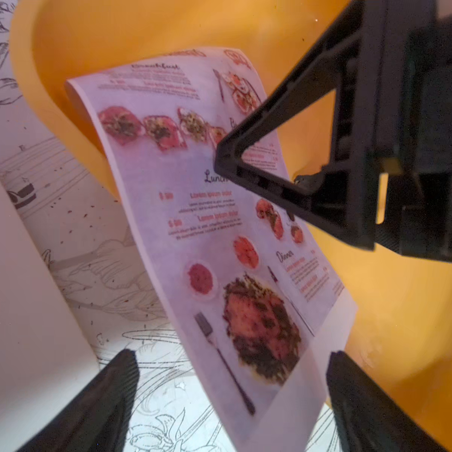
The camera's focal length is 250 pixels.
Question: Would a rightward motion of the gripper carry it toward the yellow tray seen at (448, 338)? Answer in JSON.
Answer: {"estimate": true}

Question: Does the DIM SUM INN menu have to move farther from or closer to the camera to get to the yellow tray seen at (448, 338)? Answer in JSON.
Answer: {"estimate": "farther"}

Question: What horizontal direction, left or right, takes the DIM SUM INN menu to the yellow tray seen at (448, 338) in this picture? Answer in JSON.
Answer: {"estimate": "right"}

